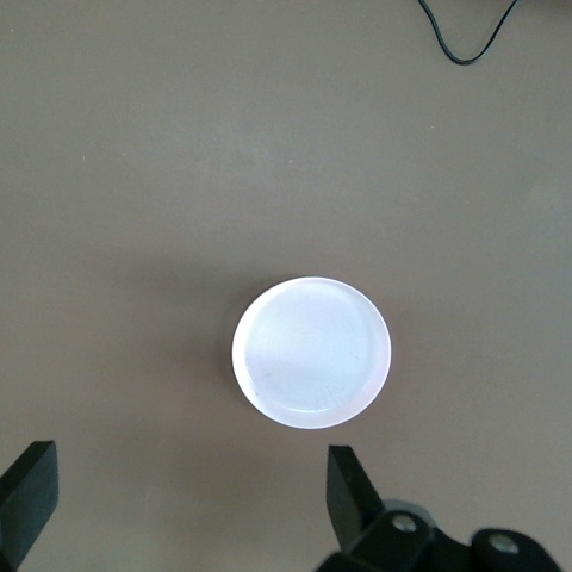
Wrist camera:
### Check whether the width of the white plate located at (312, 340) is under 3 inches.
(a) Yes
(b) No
b

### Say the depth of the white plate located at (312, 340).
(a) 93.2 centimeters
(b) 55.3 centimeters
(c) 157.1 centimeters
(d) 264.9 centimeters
b

